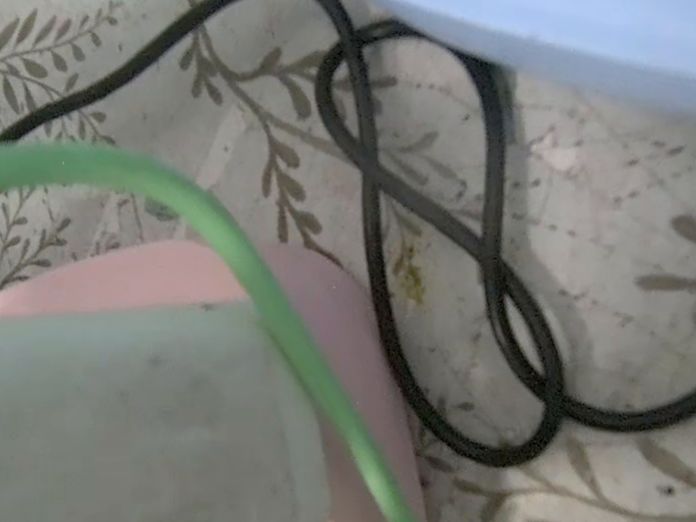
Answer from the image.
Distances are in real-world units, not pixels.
distance the spot at (119,121) and the spot at (71,69) 1.9cm
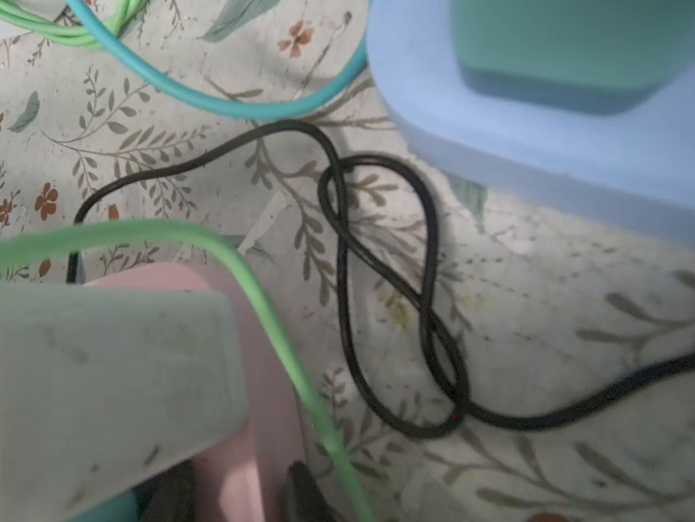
distance the spot at (481,153) and the spot at (519,428) 5.8cm
